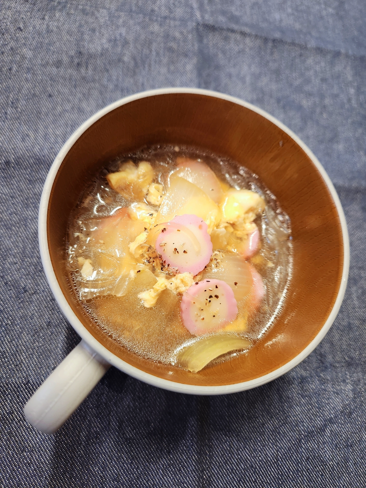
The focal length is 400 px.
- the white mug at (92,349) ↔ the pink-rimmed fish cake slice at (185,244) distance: 0.064 m
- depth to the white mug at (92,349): 0.134 m
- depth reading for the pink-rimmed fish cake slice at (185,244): 0.177 m
